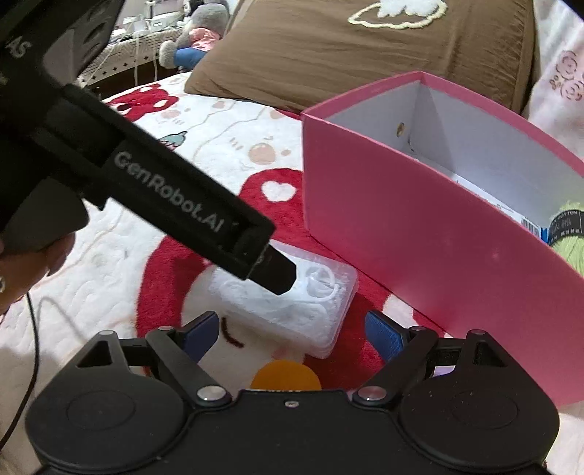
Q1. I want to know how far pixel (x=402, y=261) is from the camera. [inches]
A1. 6.4 inches

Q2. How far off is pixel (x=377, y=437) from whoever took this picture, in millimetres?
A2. 43 millimetres

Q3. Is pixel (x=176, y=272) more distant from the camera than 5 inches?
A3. yes

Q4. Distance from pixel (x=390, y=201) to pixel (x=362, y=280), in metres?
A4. 0.075 metres

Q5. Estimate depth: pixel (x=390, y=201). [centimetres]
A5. 14.0 centimetres

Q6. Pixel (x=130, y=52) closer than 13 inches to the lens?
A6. no

